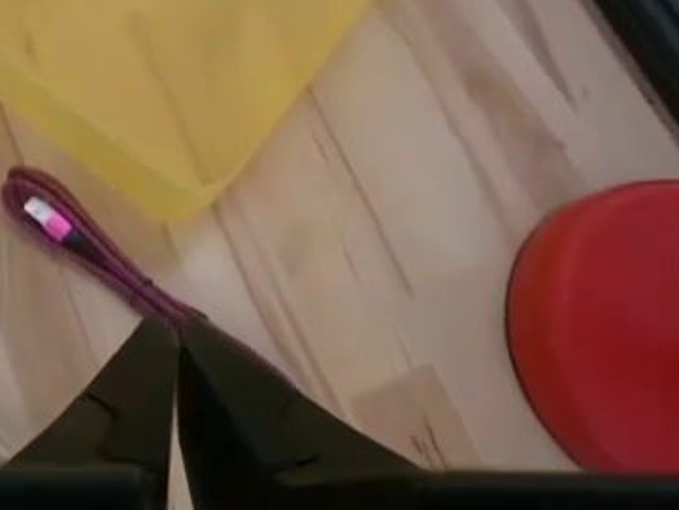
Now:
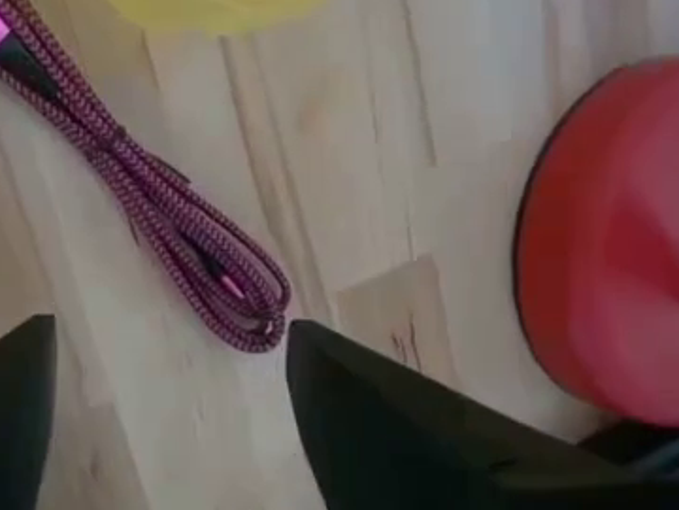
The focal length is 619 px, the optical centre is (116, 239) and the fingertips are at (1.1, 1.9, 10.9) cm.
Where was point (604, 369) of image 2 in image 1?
[602, 434]
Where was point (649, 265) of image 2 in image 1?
[621, 351]
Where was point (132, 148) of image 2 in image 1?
[157, 291]
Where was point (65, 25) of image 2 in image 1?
[110, 222]
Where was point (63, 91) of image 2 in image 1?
[108, 260]
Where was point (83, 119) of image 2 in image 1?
[122, 276]
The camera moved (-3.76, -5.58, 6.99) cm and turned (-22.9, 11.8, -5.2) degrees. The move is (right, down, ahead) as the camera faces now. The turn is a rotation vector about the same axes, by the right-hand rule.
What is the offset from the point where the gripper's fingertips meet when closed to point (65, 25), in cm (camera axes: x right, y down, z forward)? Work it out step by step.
In image 1: (110, 222)
Lens distortion: small
Without the rotation = (110, 222) rotated by (22.9, -11.8, 5.2) degrees = (-14, -54)
Disparity in x = -14 − 65 = -79 px
Pixels from centre = -14 − 116 = -130 px
Depth = (focal length × move right − pixels from centre × move ahead) ÷ disparity = (619 × (-3.76) − (-130) × 6.99) ÷ (-79) = (-2327.44 − (-908.7)) ÷ (-79) = -1418.74 ÷ (-79) = 18.0 cm
Right of the camera = (x − centre x) × depth ÷ focal length = (65 − 116) × 18.0 ÷ 619 = -1.5 cm
Down from the camera = (y − centre y) × depth ÷ focal length = (25 − 239) × 18.0 ÷ 619 = -6.2 cm
Offset = (right, down, depth) − fingertips = (-1.5, -6.2, 18.0) − (1.1, 1.9, 10.9) = (-2.6, -8.1, 7.1) cm
Between the fingers? no
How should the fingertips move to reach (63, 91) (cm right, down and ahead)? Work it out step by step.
In image 1: (108, 260)
Lens distortion: small
Without the rotation = (108, 260) rotated by (22.9, -11.8, 5.2) degrees = (-19, -9)
Disparity in y = -9 − 91 = -100 px
Pixels from centre = -9 − 239 = -248 px
Depth = (focal length × move down − pixels from centre × move ahead) ÷ disparity = (619 × (-5.58) − (-248) × 6.99) ÷ (-100) = (-3454.02 − (-1733.52)) ÷ (-100) = -1720.5 ÷ (-100) = 17.2 cm
Right of the camera = (x − centre x) × depth ÷ focal length = (63 − 116) × 17.2 ÷ 619 = -1.5 cm
Down from the camera = (y − centre y) × depth ÷ focal length = (91 − 239) × 17.2 ÷ 619 = -4.1 cm
Offset = (right, down, depth) − fingertips = (-1.5, -4.1, 17.2) − (1.1, 1.9, 10.9) = (-2.6, -6.0, 6.3) cm
Between the fingers? no
